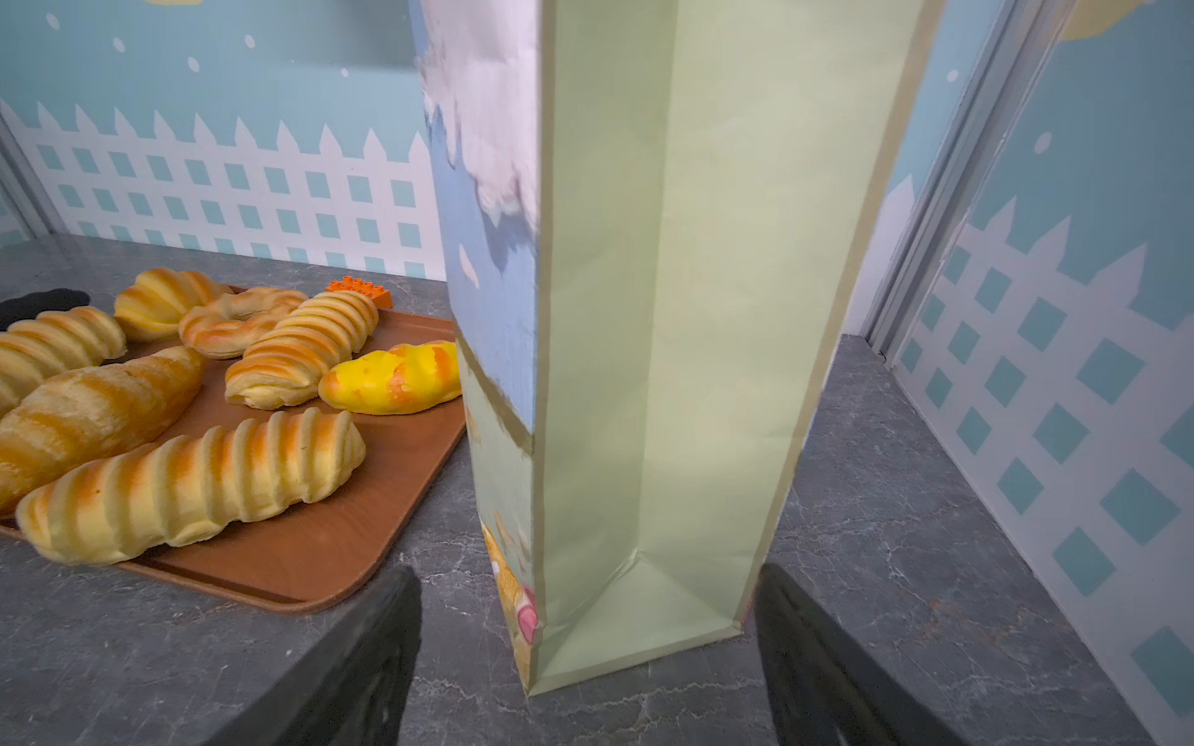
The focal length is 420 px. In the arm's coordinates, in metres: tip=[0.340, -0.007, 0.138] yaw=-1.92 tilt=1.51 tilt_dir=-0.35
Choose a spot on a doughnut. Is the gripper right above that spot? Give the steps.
Doughnut: at (226, 324)
Going straight down, the gripper lands: below the picture
Offset right in the picture: about -0.309 m
Offset up in the picture: about 0.278 m
Picture right, in the arm's axes = (cos(yaw), sin(yaw)) = (cos(-1.92), sin(-1.92)) = (-0.342, -0.940)
Picture up, in the arm's axes = (-sin(yaw), cos(yaw)) = (0.940, -0.342)
Move = offset right * picture right + offset up * picture up = -0.309 * (-0.342, -0.940) + 0.278 * (0.940, -0.342) = (0.367, 0.195) m
Goal = tip + move = (0.340, -0.007) + (0.367, 0.195) = (0.707, 0.188) m
Distance to move = sqrt(0.367^2 + 0.195^2) = 0.416 m
Lined up (within 0.02 m)? 0.416 >= 0.02, so no
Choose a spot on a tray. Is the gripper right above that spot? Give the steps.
Tray: at (292, 563)
Going straight down, the gripper lands: below the picture
Offset right in the picture: about -0.150 m
Offset up in the picture: about 0.088 m
Picture right, in the arm's axes = (cos(yaw), sin(yaw)) = (cos(-1.92), sin(-1.92)) = (-0.342, -0.940)
Picture up, in the arm's axes = (-sin(yaw), cos(yaw)) = (0.940, -0.342)
Move = offset right * picture right + offset up * picture up = -0.150 * (-0.342, -0.940) + 0.088 * (0.940, -0.342) = (0.134, 0.111) m
Goal = tip + move = (0.340, -0.007) + (0.134, 0.111) = (0.474, 0.104) m
Distance to move = sqrt(0.134^2 + 0.111^2) = 0.174 m
Lined up (within 0.02 m)? 0.174 >= 0.02, so no
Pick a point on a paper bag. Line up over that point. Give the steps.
Paper bag: at (665, 146)
Going straight down, the gripper lands: below the picture
Offset right in the picture: about 0.020 m
Offset up in the picture: about 0.070 m
Picture right, in the arm's axes = (cos(yaw), sin(yaw)) = (cos(-1.92), sin(-1.92)) = (-0.342, -0.940)
Picture up, in the arm's axes = (-sin(yaw), cos(yaw)) = (0.940, -0.342)
Move = offset right * picture right + offset up * picture up = 0.020 * (-0.342, -0.940) + 0.070 * (0.940, -0.342) = (0.059, -0.043) m
Goal = tip + move = (0.340, -0.007) + (0.059, -0.043) = (0.399, -0.050) m
Distance to move = sqrt(0.059^2 + (-0.043)^2) = 0.073 m
Lined up before moving (within 0.02 m)? 0.073 >= 0.02, so no
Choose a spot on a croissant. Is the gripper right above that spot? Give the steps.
Croissant: at (168, 493)
Going straight down, the gripper lands: below the picture
Offset right in the picture: about -0.205 m
Offset up in the picture: about 0.096 m
Picture right, in the arm's axes = (cos(yaw), sin(yaw)) = (cos(-1.92), sin(-1.92)) = (-0.342, -0.940)
Picture up, in the arm's axes = (-sin(yaw), cos(yaw)) = (0.940, -0.342)
Move = offset right * picture right + offset up * picture up = -0.205 * (-0.342, -0.940) + 0.096 * (0.940, -0.342) = (0.160, 0.160) m
Goal = tip + move = (0.340, -0.007) + (0.160, 0.160) = (0.500, 0.153) m
Distance to move = sqrt(0.160^2 + 0.160^2) = 0.226 m
Lined up (within 0.02 m)? 0.226 >= 0.02, so no
